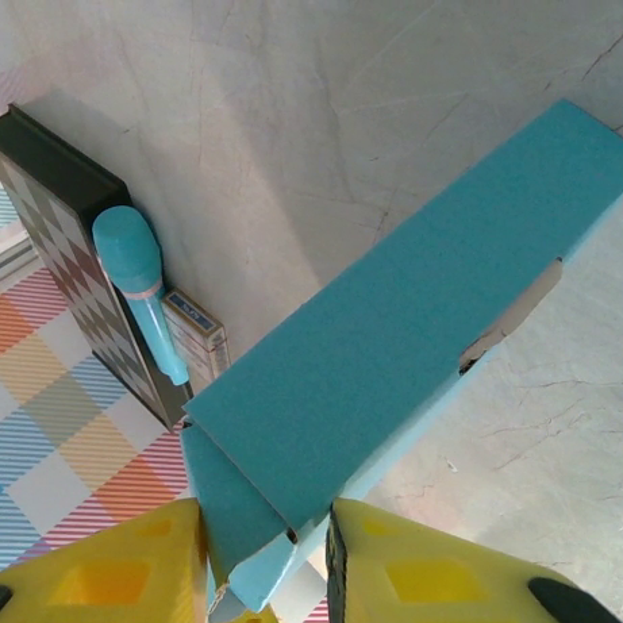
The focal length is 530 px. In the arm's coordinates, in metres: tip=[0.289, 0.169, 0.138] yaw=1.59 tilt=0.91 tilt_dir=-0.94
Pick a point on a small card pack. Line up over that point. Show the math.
Small card pack: pixel (195, 326)
Spot straight below the gripper: (267, 526)
Gap right in the picture: about -0.203 m
Gap up in the picture: about -0.242 m, ignoring height (the point only appears above the landing spot because of the viewpoint)
Picture right, in the arm's axes = (cos(yaw), sin(yaw)) = (cos(1.59), sin(1.59)) = (-0.019, 1.000)
Picture up, in the arm's axes = (-sin(yaw), cos(yaw)) = (-1.000, -0.019)
Move = gap right * picture right + gap up * picture up = -0.203 * (-0.019, 1.000) + (-0.242) * (-1.000, -0.019) = (0.246, -0.198) m
Goal = tip + move = (0.289, 0.169) + (0.246, -0.198) = (0.535, -0.029) m
Distance to move = sqrt(0.246^2 + (-0.198)^2) = 0.316 m
Lined up before moving (within 0.02 m)? 0.316 >= 0.02, so no
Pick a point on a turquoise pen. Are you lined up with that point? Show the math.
Turquoise pen: pixel (137, 270)
Spot straight below the gripper: (267, 526)
Gap right in the picture: about -0.245 m
Gap up in the picture: about -0.197 m, ignoring height (the point only appears above the landing spot because of the viewpoint)
Picture right, in the arm's axes = (cos(yaw), sin(yaw)) = (cos(1.59), sin(1.59)) = (-0.019, 1.000)
Picture up, in the arm's axes = (-sin(yaw), cos(yaw)) = (-1.000, -0.019)
Move = gap right * picture right + gap up * picture up = -0.245 * (-0.019, 1.000) + (-0.197) * (-1.000, -0.019) = (0.202, -0.241) m
Goal = tip + move = (0.289, 0.169) + (0.202, -0.241) = (0.491, -0.072) m
Distance to move = sqrt(0.202^2 + (-0.241)^2) = 0.314 m
Lined up (within 0.02 m)? 0.314 >= 0.02, so no
